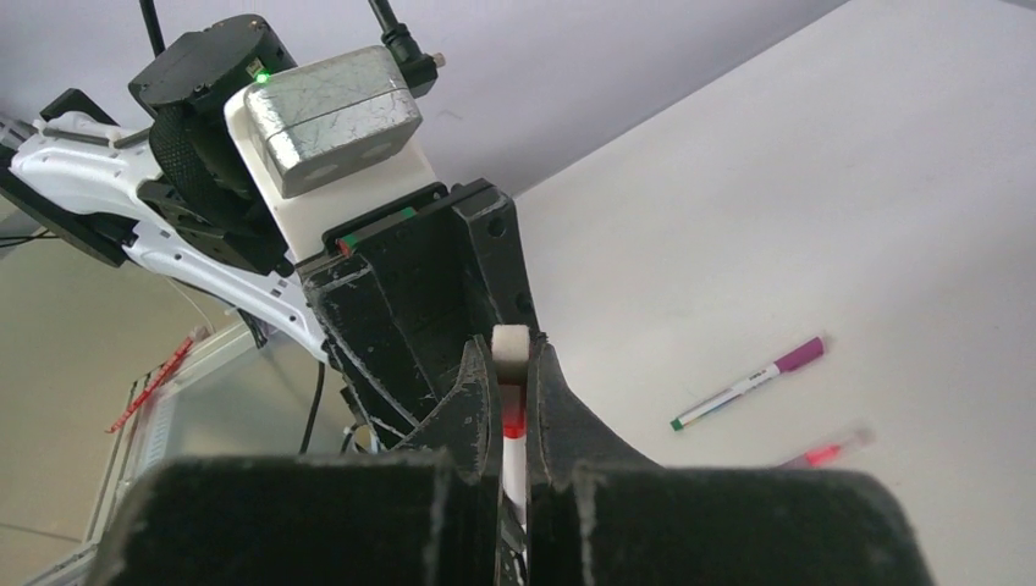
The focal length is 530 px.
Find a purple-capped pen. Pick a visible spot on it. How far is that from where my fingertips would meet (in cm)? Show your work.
Where the fingertips would meet: at (516, 353), depth ~ 14.9 cm
Purple-capped pen: at (808, 353), depth ~ 43.1 cm
Ahead = object depth - fingertip depth = 43.1 - 14.9 = 28.2 cm
Right of the fingertips ~ 23.7 cm
Down from the fingertips ~ 3.3 cm
Total distance = sqrt(ahead**2 + right**2 + down**2) = sqrt(28.2**2 + 23.7**2 + 3.3**2) = 37.0 cm
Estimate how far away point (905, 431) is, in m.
0.375
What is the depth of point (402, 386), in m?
0.189
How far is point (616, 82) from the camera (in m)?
0.734
